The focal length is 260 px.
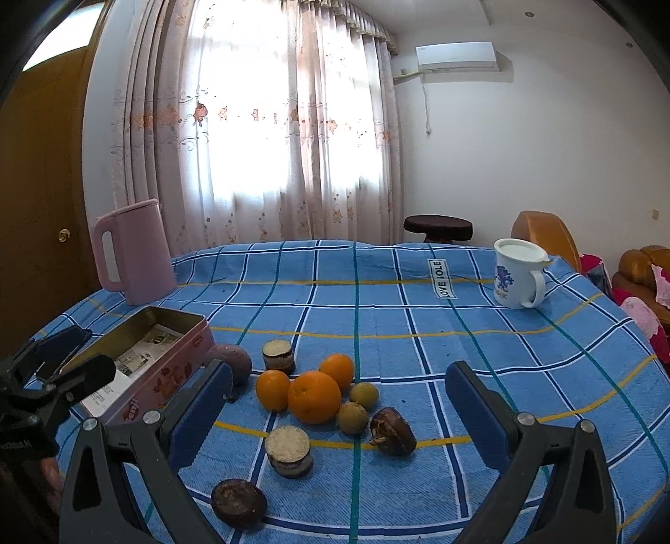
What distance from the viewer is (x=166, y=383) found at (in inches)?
8.58

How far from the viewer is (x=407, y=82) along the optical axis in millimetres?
1971

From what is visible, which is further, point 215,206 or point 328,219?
point 328,219

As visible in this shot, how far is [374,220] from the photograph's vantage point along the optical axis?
2.203 m

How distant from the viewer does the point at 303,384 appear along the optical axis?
0.204 metres

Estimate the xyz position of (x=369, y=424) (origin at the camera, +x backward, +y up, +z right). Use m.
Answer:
(-0.201, -0.119, 0.028)

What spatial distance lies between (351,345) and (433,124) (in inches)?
102.51

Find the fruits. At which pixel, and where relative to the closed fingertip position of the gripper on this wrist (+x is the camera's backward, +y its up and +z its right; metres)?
(314, 396), offset (-0.067, -0.051, -0.020)

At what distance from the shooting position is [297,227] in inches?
60.63

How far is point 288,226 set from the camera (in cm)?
153.5

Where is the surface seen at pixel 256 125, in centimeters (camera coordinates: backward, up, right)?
(-114.5, 88.5, -44.6)

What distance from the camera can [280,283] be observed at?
48.0 centimetres

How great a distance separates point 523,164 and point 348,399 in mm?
2517

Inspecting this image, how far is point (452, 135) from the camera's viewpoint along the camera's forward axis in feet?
6.530

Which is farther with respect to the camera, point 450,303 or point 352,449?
point 450,303

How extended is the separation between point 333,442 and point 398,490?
0.069m

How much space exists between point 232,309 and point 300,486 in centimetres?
32.0
